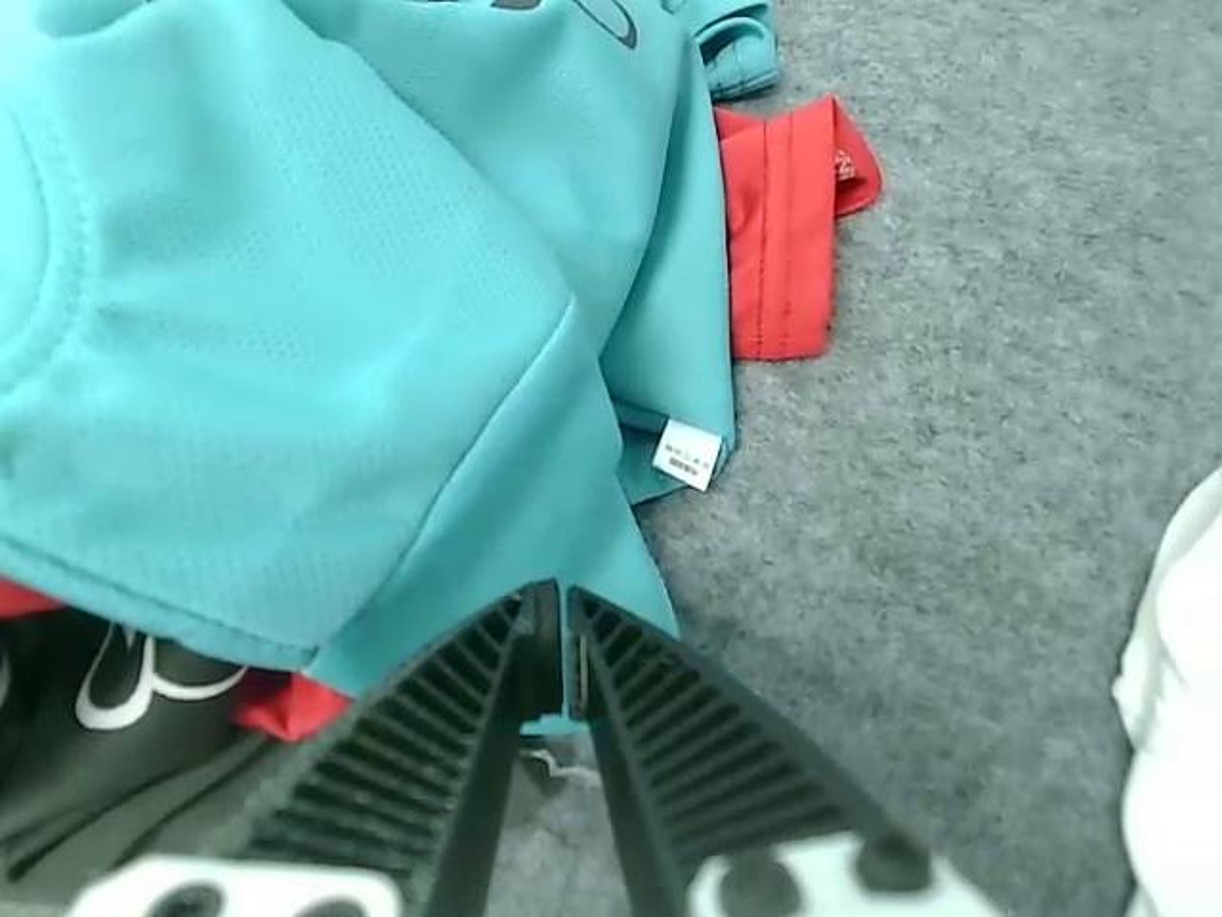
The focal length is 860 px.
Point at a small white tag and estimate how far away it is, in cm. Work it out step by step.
Position in the image: (690, 449)
Edge pixels: (659, 445), (715, 465)
Span in the image = sqrt((715 - 659)^2 + (465 - 445)^2) = 59 px
Physical span ≈ 1.3 cm
Depth = focal length * physical span / span in the image = 860 * 1.3 / 59 = 18.9 cm
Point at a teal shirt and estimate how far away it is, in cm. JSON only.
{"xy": [363, 281], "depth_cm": 12.7}
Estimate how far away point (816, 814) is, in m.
0.08
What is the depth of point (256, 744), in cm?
15.6
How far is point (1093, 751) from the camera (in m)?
0.19
